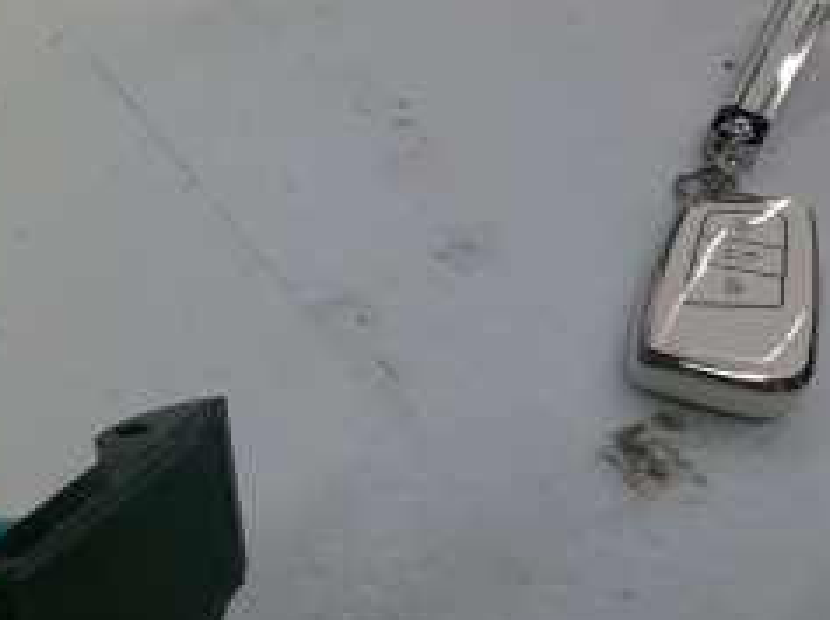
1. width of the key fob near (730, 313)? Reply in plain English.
To grasp the key fob near (730, 313), the gripper must open about 0.039 m.
